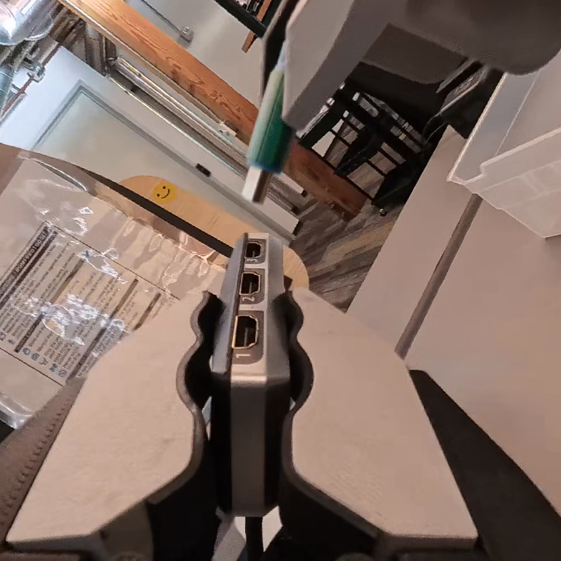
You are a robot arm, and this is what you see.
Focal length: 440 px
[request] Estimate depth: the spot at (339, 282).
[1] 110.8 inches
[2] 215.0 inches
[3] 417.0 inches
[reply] 1
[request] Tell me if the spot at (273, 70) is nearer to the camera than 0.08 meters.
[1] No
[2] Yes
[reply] 1
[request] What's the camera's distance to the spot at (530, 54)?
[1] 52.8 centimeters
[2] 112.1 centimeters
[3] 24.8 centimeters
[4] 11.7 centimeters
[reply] 4
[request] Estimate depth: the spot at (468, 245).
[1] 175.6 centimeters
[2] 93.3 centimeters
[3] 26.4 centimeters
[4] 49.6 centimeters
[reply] 4
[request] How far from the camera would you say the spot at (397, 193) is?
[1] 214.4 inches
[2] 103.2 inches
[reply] 2
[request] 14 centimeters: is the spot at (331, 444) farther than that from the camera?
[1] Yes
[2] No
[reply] 2
